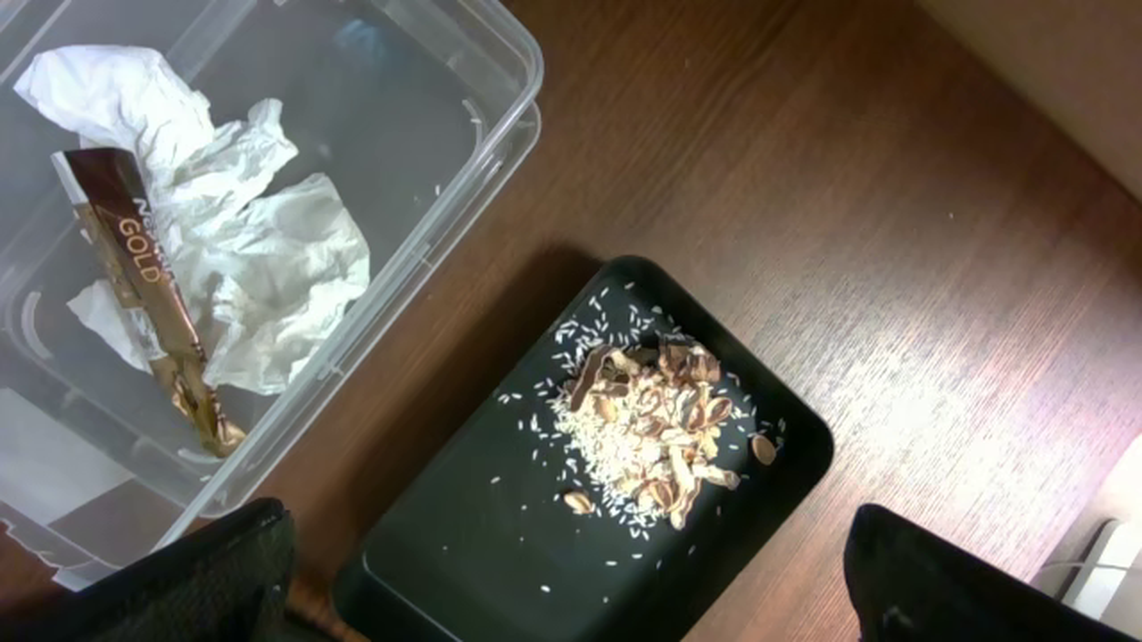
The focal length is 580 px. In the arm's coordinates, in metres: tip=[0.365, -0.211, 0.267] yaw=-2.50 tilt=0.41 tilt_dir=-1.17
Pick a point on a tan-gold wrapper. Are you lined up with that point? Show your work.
Tan-gold wrapper: pixel (100, 177)
Spot straight below the gripper: (523, 362)
Gap right in the picture: about -0.207 m
Gap up in the picture: about 0.097 m
Picture right, in the arm's axes = (cos(yaw), sin(yaw)) = (cos(-2.50), sin(-2.50)) = (-0.801, -0.598)
Picture up, in the arm's axes = (-sin(yaw), cos(yaw)) = (0.598, -0.801)
Move = gap right * picture right + gap up * picture up = -0.207 * (-0.801, -0.598) + 0.097 * (0.598, -0.801) = (0.224, 0.046) m
Target = tip + move = (0.365, -0.211) + (0.224, 0.046) = (0.589, -0.165) m
Distance to move = sqrt(0.224^2 + 0.046^2) = 0.229 m
Lined up (within 0.02 m)? 0.229 >= 0.02, so no
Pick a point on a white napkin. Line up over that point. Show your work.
White napkin: pixel (268, 255)
Spot straight below the gripper: (523, 362)
Gap right in the picture: about -0.145 m
Gap up in the picture: about 0.062 m
Picture right, in the arm's axes = (cos(yaw), sin(yaw)) = (cos(-2.50), sin(-2.50)) = (-0.801, -0.598)
Picture up, in the arm's axes = (-sin(yaw), cos(yaw)) = (0.598, -0.801)
Move = gap right * picture right + gap up * picture up = -0.145 * (-0.801, -0.598) + 0.062 * (0.598, -0.801) = (0.153, 0.037) m
Target = tip + move = (0.365, -0.211) + (0.153, 0.037) = (0.518, -0.174) m
Distance to move = sqrt(0.153^2 + 0.037^2) = 0.157 m
Lined up before the move (within 0.02 m)? 0.157 >= 0.02, so no
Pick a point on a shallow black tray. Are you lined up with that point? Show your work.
Shallow black tray: pixel (450, 569)
Spot straight below the gripper: (523, 362)
Gap right in the picture: about -0.046 m
Gap up in the picture: about -0.134 m
Picture right, in the arm's axes = (cos(yaw), sin(yaw)) = (cos(-2.50), sin(-2.50)) = (-0.801, -0.598)
Picture up, in the arm's axes = (-sin(yaw), cos(yaw)) = (0.598, -0.801)
Move = gap right * picture right + gap up * picture up = -0.046 * (-0.801, -0.598) + (-0.134) * (0.598, -0.801) = (-0.043, 0.135) m
Target = tip + move = (0.365, -0.211) + (-0.043, 0.135) = (0.322, -0.076) m
Distance to move = sqrt((-0.043)^2 + 0.135^2) = 0.142 m
Lined up (within 0.02 m)? 0.142 >= 0.02, so no
